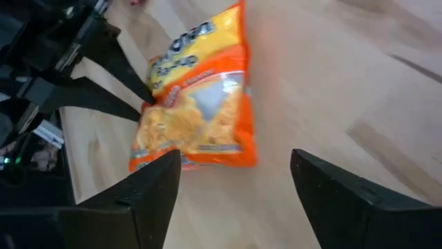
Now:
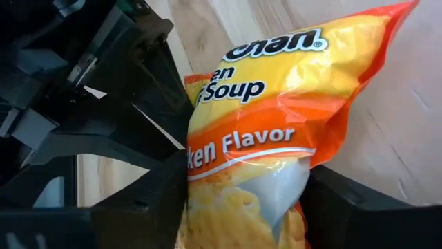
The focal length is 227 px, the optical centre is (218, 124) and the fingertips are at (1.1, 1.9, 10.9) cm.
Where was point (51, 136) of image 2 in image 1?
[54, 91]
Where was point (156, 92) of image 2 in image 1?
[117, 60]
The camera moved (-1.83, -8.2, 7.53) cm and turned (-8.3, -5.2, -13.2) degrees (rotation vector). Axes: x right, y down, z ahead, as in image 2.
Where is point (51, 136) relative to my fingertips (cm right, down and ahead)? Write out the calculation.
Match in image 1: (54, 91)
Lens distortion: small
Corrected for the turn = (54, 91) rotated by (8.3, 5.2, 13.2) degrees = (92, 25)
Shift in y = 25 − 136 = -111 px
Pixels from centre = 25 − 124 = -99 px
Depth = (focal length × move down − pixels from centre × move ahead) ÷ shift = (227 × (-8.2) − (-99) × 7.53) ÷ (-111) = (-1861.4 − (-745.47)) ÷ (-111) = -1115.93 ÷ (-111) = 10.1 cm
Right of the camera ≈ -7.6 cm
Down from the camera ≈ 0.6 cm
Offset = (right, down, depth) − fingertips = (-7.6, 0.6, 10.1) − (1.1, 1.9, 10.9) = (-8.7, -1.3, -0.8) cm
Between the fingers? no
